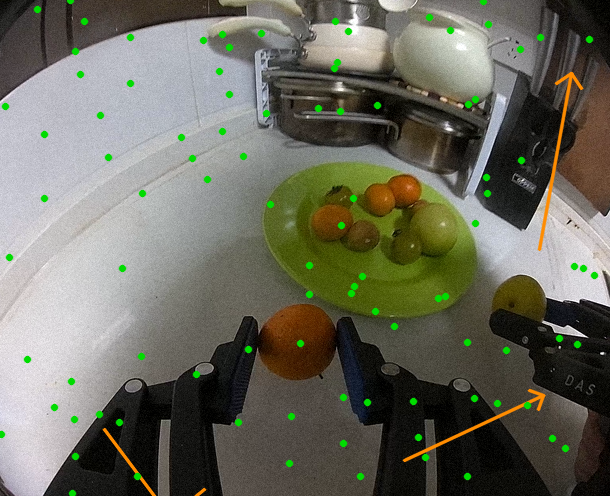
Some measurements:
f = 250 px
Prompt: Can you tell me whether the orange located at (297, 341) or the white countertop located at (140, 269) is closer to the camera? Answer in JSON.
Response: {"value": "orange"}

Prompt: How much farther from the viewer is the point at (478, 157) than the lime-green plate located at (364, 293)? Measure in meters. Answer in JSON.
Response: {"value_m": 0.068}

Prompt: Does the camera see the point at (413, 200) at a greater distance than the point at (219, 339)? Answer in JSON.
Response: {"value": true}

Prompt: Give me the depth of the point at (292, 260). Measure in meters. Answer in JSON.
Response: {"value_m": 0.193}

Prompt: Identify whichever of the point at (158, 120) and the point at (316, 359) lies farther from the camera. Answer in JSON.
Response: {"value": "point at (158, 120)"}

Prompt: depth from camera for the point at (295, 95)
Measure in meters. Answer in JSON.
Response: {"value_m": 0.332}

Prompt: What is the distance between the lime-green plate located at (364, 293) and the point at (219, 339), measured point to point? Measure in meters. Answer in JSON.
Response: {"value_m": 0.112}

